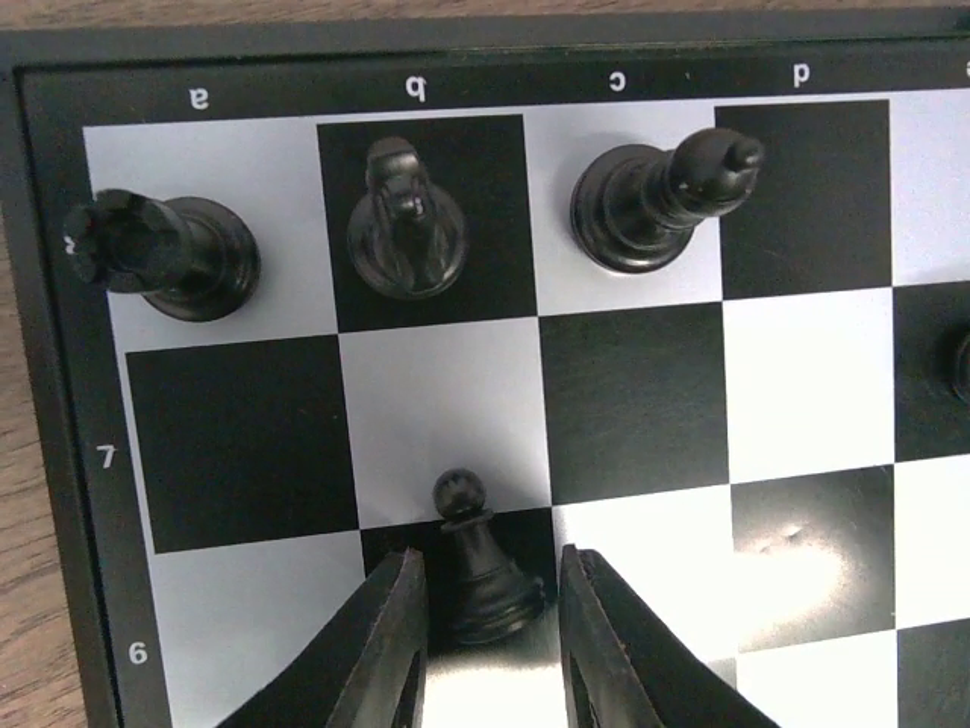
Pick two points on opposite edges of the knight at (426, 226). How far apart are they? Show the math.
Real span ~ 1.7 cm
Edges: (356, 206), (465, 237)
Span in pixels = sqrt((465 - 356)**2 + (237 - 206)**2) = 113 px
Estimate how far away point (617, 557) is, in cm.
10.1
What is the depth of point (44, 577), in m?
0.11
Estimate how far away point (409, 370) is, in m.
0.09
